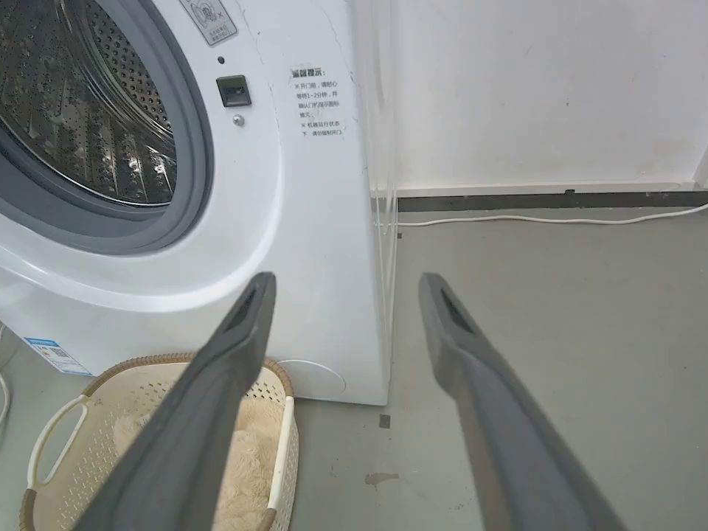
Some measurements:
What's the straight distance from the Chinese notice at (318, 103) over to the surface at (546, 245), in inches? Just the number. 27.8
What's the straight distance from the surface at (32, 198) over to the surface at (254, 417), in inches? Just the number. 15.6
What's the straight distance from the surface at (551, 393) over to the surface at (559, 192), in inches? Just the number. 18.6
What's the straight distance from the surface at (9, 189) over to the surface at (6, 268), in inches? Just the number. 4.5
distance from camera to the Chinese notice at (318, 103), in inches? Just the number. 9.7
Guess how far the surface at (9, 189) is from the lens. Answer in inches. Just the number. 15.2
